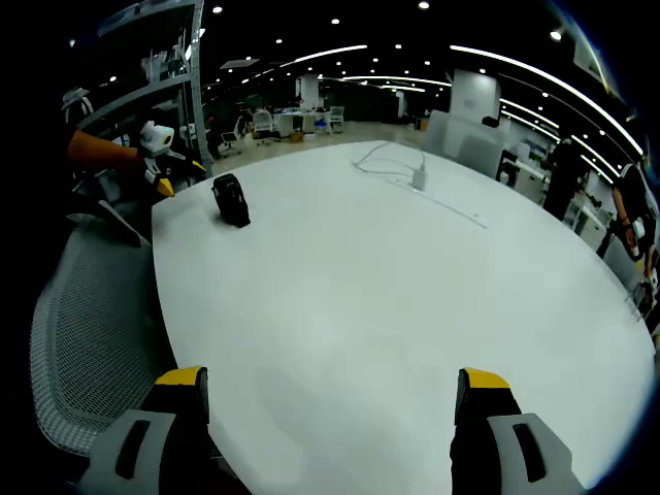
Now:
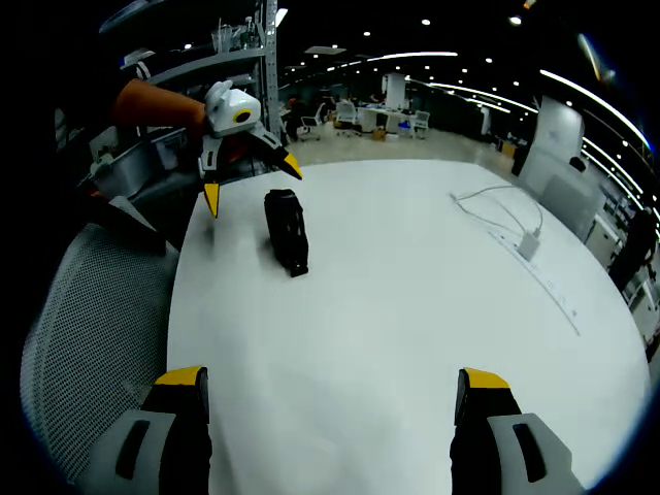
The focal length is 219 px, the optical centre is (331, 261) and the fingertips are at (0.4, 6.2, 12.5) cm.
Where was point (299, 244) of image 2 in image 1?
[242, 207]
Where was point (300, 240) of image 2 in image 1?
[242, 205]
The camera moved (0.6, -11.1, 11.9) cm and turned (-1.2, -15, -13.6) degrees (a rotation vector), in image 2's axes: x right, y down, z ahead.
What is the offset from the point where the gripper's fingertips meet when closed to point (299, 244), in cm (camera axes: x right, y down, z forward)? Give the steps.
Match in image 1: (242, 207)
Lens distortion: too large to triangulate
Depth ~ 26.9 cm
Right of the camera = (x - centre x) * depth / focal length = (299 - 331) * 26.9 / 219 = -3.9 cm
Down from the camera = (y - centre y) * depth / focal length = (244 - 261) * 26.9 / 219 = -2.1 cm
From the fingertips = (right, down, depth) - fingertips = (-3.9, -2.1, 26.9) - (0.4, 6.2, 12.5) = (-4.3, -8.3, 14.4) cm
Between the fingers? no
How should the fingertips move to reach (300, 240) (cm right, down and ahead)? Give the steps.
Match in image 1: (242, 205)
Lens distortion: too large to triangulate
Depth ~ 27.0 cm
Right of the camera = (x - centre x) * depth / focal length = (300 - 331) * 27.0 / 219 = -3.8 cm
Down from the camera = (y - centre y) * depth / focal length = (240 - 261) * 27.0 / 219 = -2.6 cm
From the fingertips = (right, down, depth) - fingertips = (-3.8, -2.6, 27.0) - (0.4, 6.2, 12.5) = (-4.2, -8.8, 14.5) cm
Between the fingers? no
